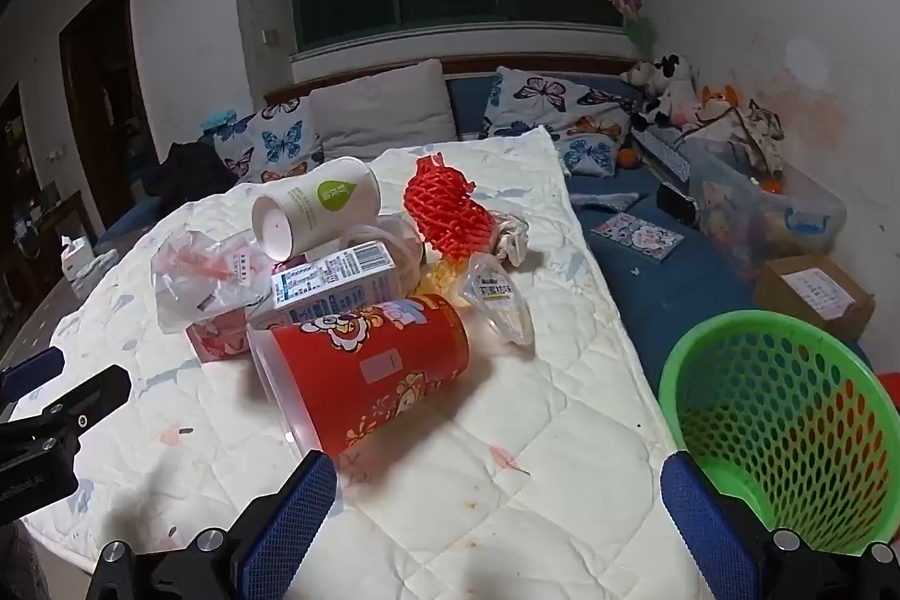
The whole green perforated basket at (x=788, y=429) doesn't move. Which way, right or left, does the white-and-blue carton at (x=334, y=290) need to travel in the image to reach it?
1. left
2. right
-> 2. right
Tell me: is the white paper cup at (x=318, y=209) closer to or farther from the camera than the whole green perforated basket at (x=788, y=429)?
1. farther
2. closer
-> 2. closer
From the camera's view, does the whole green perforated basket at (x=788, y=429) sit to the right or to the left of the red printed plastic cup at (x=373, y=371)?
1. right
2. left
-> 1. right
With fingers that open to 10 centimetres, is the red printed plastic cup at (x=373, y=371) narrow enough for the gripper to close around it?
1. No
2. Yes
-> 2. Yes
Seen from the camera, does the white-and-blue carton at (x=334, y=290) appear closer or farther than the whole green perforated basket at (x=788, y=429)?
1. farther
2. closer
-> 2. closer
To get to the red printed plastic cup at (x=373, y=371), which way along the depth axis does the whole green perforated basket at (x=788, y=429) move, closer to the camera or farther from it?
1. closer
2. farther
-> 1. closer
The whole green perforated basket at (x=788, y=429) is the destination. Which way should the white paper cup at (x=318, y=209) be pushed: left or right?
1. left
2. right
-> 2. right
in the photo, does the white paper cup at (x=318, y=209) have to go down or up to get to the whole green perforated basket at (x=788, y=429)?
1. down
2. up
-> 1. down
